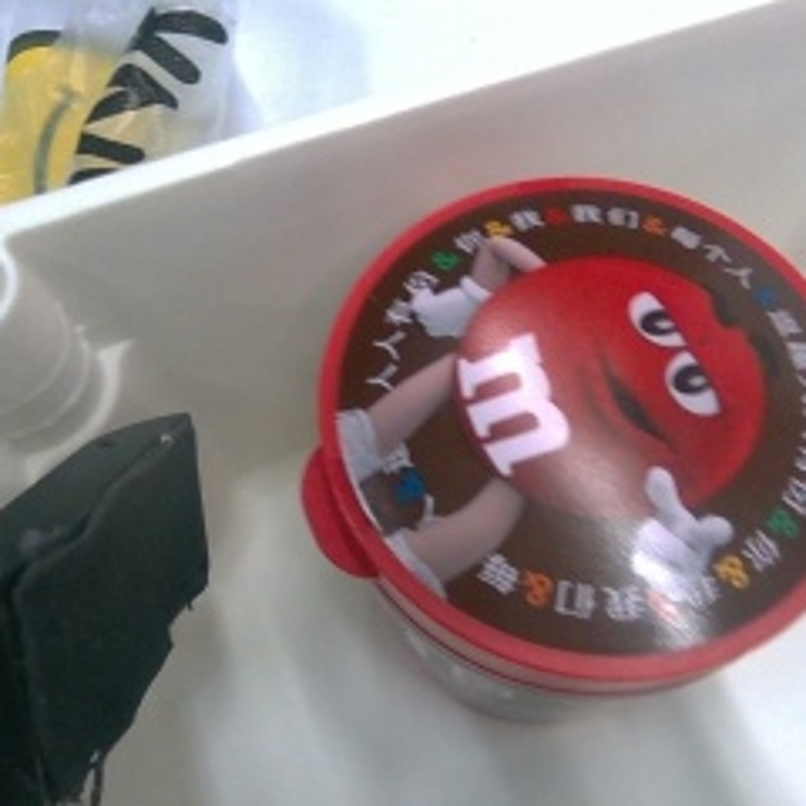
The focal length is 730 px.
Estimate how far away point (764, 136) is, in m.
0.136
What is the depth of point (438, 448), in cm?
8.0
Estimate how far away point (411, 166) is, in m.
0.103
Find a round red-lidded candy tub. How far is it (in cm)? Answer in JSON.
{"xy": [586, 481], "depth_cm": 7.8}
